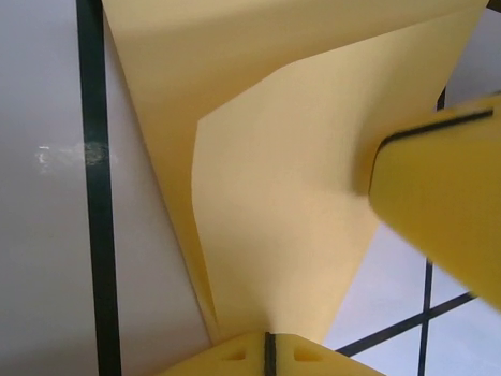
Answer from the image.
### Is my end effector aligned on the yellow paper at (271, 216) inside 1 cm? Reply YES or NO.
NO

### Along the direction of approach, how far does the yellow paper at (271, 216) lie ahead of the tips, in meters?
approx. 0.011 m

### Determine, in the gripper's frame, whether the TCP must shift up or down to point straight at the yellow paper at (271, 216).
up

